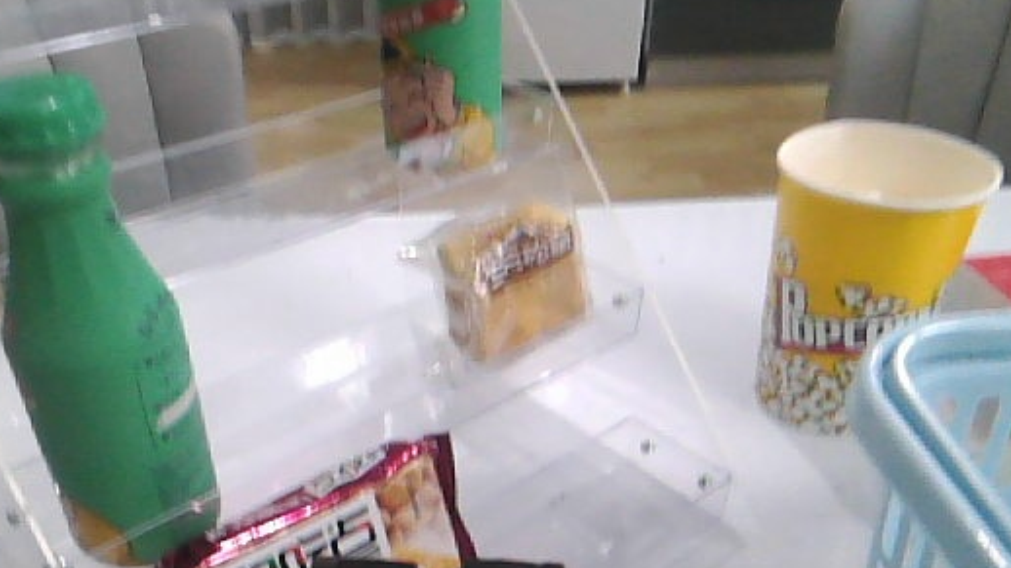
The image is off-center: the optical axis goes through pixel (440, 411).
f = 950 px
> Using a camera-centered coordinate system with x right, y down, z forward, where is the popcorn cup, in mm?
(239, -84, 538)
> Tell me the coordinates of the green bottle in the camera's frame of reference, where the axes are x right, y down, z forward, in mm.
(-126, -25, 345)
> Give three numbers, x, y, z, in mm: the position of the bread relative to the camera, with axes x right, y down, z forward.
(39, -70, 491)
